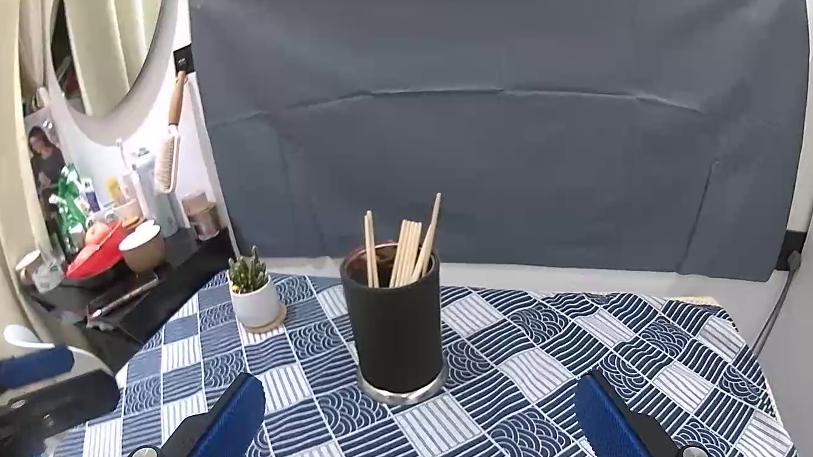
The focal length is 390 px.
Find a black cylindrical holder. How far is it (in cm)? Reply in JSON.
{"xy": [396, 322], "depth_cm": 38.8}
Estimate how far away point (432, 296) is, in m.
0.398
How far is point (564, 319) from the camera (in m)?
0.536
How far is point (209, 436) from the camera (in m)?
0.078
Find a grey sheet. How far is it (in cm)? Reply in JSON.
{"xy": [594, 87], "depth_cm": 49.0}
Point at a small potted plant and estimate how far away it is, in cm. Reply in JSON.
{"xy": [253, 291], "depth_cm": 56.1}
